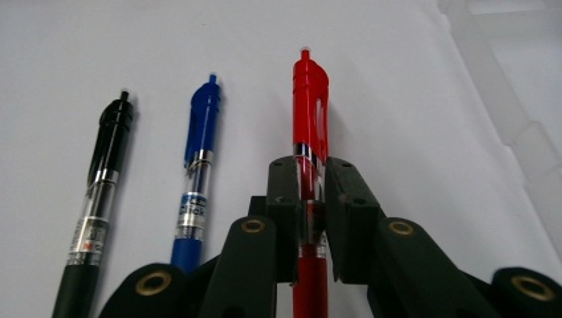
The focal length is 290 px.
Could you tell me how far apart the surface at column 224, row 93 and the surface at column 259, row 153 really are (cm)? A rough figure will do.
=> 5
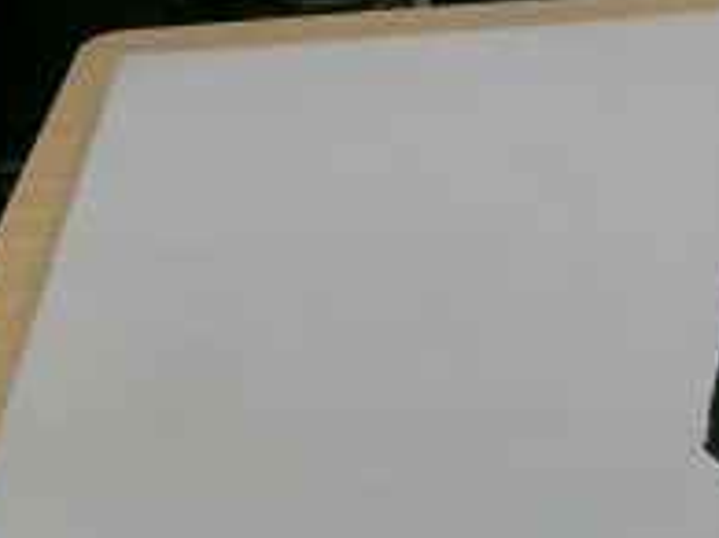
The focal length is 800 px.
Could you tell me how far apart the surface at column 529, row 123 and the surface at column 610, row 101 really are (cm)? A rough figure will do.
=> 4
